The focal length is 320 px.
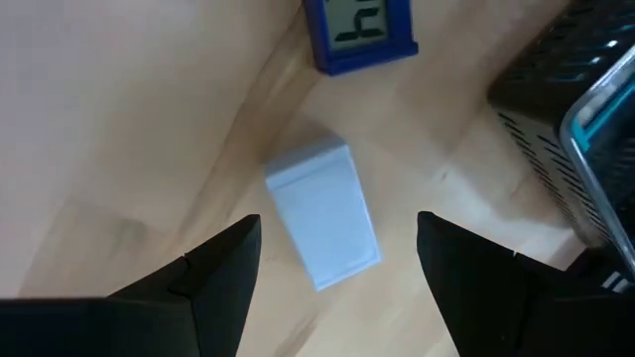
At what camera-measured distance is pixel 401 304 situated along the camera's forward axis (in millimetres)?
190

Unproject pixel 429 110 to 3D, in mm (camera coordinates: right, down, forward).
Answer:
(50, -30, 144)

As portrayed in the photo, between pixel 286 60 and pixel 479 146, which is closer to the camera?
pixel 286 60

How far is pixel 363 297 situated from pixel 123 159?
137mm

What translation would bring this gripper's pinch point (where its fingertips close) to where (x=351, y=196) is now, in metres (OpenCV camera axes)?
(0.004, -0.011, 0.024)

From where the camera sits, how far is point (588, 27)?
0.403 feet

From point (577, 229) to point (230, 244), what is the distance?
0.659 feet

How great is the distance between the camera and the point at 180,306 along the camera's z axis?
0.183ft

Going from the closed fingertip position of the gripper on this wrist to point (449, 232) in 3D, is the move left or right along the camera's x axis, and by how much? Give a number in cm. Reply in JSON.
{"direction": "right", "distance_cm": 2.6}

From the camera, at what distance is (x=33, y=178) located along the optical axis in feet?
0.377

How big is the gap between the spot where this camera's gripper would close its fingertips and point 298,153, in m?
0.039

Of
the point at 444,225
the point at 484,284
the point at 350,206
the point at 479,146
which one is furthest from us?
the point at 479,146

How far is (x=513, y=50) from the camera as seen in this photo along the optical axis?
14.3cm

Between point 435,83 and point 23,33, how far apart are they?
147mm

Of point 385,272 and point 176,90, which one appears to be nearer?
point 176,90

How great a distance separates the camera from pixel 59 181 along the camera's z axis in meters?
0.117

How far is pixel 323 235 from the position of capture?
0.137 meters

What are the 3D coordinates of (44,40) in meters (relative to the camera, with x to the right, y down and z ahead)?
(-0.085, -0.043, 0.100)

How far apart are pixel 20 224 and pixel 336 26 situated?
0.137 m

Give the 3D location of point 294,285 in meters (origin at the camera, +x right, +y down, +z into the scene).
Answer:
(-0.011, 0.054, 0.164)

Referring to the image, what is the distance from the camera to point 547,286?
5.9 cm

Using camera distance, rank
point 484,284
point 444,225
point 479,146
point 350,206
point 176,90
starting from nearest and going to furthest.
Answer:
point 484,284 < point 444,225 < point 176,90 < point 350,206 < point 479,146

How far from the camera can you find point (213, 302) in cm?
6.9

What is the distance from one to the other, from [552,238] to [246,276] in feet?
0.658

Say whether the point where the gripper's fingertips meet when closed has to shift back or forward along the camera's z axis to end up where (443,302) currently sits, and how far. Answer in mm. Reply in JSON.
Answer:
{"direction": "back", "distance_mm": 19}

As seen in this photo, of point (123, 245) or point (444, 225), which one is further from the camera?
point (123, 245)

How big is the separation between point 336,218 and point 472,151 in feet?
0.256
